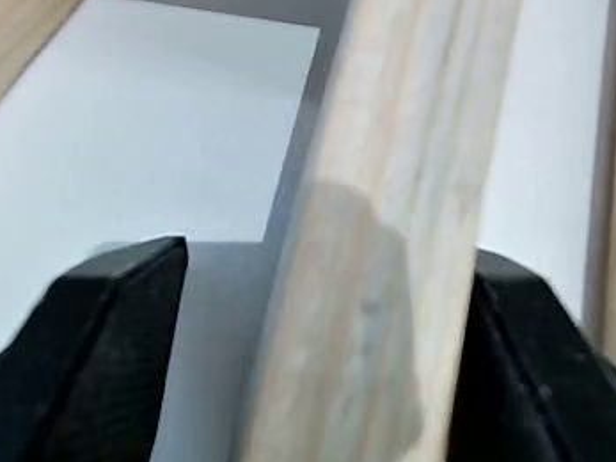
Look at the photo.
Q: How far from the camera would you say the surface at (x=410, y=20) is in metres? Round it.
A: 0.08
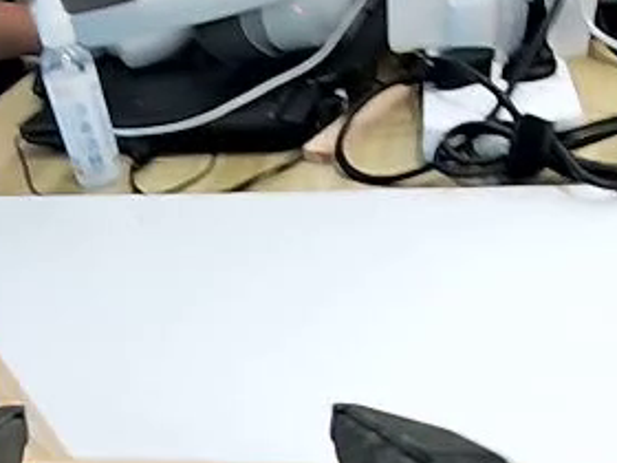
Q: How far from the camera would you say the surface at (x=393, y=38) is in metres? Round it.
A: 0.60
